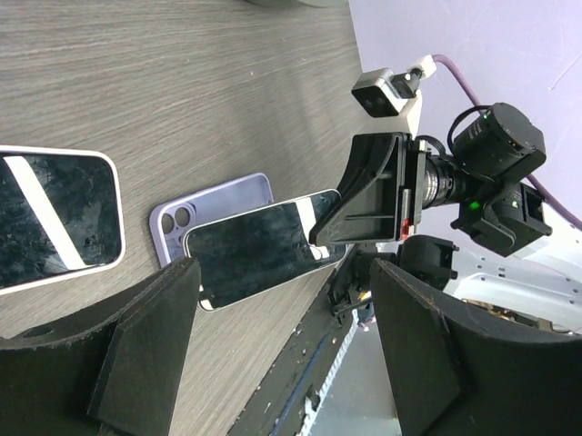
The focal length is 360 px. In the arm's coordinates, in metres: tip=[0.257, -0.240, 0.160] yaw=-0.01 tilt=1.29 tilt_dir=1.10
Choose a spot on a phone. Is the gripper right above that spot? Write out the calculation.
Phone: pixel (61, 218)
Going straight down, the gripper lands at: (101, 268)
Error right in the picture ≈ -0.026 m
Error up in the picture ≈ 0.027 m
Picture right, in the arm's axes = (cos(yaw), sin(yaw)) = (cos(-0.01), sin(-0.01)) = (1.000, -0.010)
Picture up, in the arm's axes = (-sin(yaw), cos(yaw)) = (0.010, 1.000)
Move = error right × picture right + error up × picture up = -0.026 × (1.000, -0.010) + 0.027 × (0.010, 1.000) = (-0.026, 0.027) m
Goal = tip + move = (0.257, -0.240) + (-0.026, 0.027) = (0.231, -0.213) m
Distance to move = √((-0.026)² + 0.027²) = 0.037 m
Lined up (within 0.02 m)? 0.037 ≥ 0.02, so no
